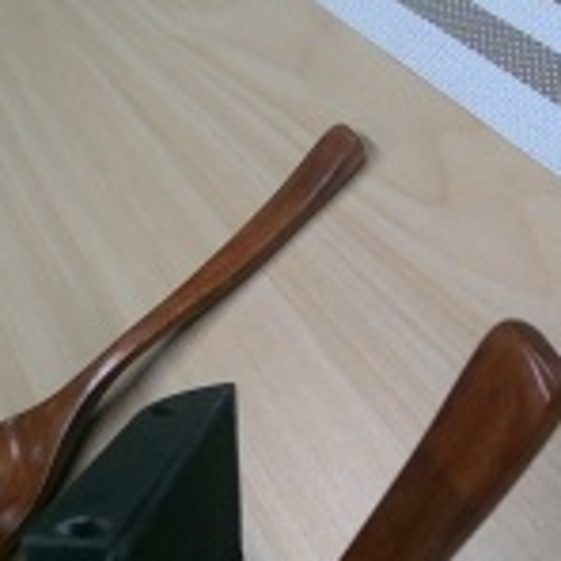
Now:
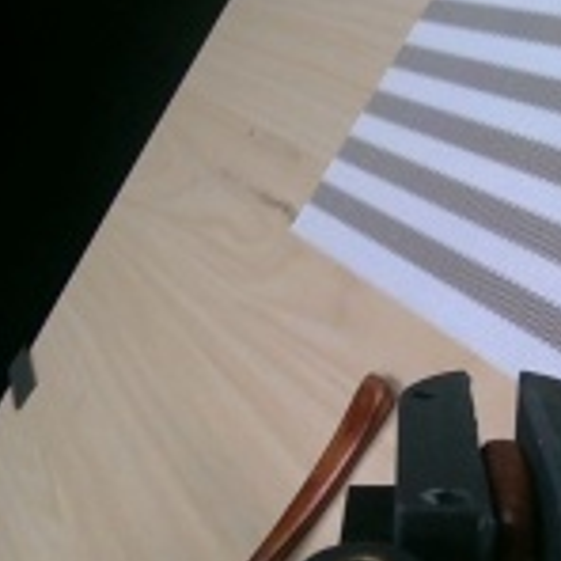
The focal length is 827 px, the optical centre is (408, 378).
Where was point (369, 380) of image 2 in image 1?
[336, 131]
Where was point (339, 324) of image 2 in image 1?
[302, 68]
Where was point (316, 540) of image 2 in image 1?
[233, 308]
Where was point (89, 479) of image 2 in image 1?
out of view
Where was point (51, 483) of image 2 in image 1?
out of view
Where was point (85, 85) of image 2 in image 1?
out of view
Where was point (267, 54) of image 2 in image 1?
out of view
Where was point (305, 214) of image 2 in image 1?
out of view
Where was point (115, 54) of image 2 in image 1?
out of view
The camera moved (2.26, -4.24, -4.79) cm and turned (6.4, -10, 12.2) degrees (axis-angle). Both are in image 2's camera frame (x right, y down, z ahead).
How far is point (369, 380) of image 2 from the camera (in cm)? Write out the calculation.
Same point in image 1: (336, 131)
Lens distortion: small
With the camera's turn undone = (336, 131) rotated by (-6.4, 10, -12.2) degrees = (440, 234)
Shift in y = 234 − 380 = -146 px
Pixels from centre = 234 − 378 = -144 px
Depth = (focal length × move down − pixels from centre × move ahead) ÷ shift = (827 × (-4.24) − (-144) × (-4.79)) ÷ (-146) = (-3506.48 − 689.76) ÷ (-146) = -4196.24 ÷ (-146) = 28.7 cm
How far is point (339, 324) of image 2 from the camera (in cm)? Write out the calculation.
Same point in image 1: (302, 68)
Lens distortion: small
With the camera's turn undone = (302, 68) rotated by (-6.4, 10, -12.2) degrees = (396, 185)
Shift in y = 185 − 324 = -139 px
Pixels from centre = 185 − 378 = -193 px
Depth = (focal length × move down − pixels from centre × move ahead) ÷ shift = (827 × (-4.24) − (-193) × (-4.79)) ÷ (-139) = (-3506.48 − 924.47) ÷ (-139) = -4430.95 ÷ (-139) = 31.9 cm
